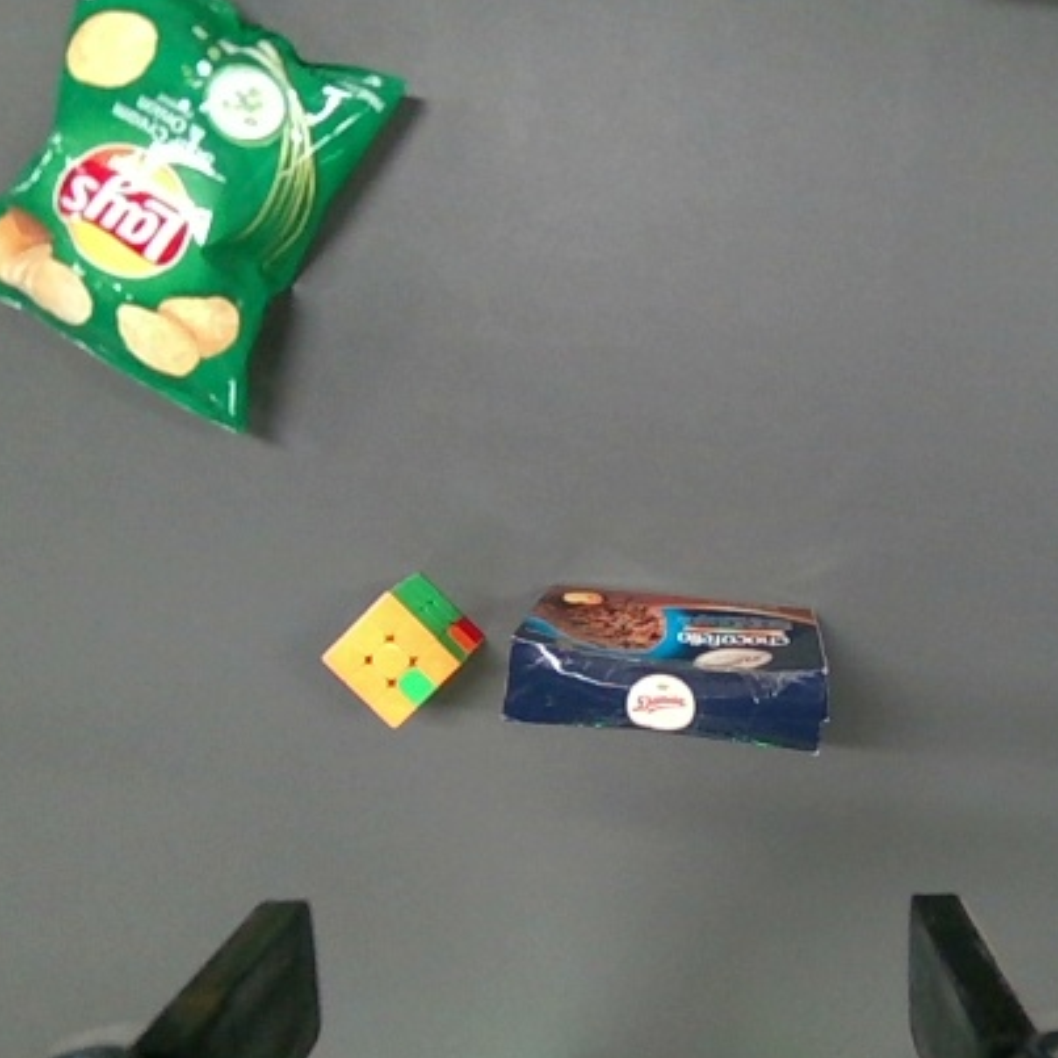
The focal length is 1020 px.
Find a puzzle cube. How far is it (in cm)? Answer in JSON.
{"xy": [402, 649], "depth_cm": 53.4}
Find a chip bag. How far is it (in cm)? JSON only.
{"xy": [169, 177], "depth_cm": 47.6}
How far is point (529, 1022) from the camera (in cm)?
62.5
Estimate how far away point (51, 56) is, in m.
0.493
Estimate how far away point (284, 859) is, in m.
0.600
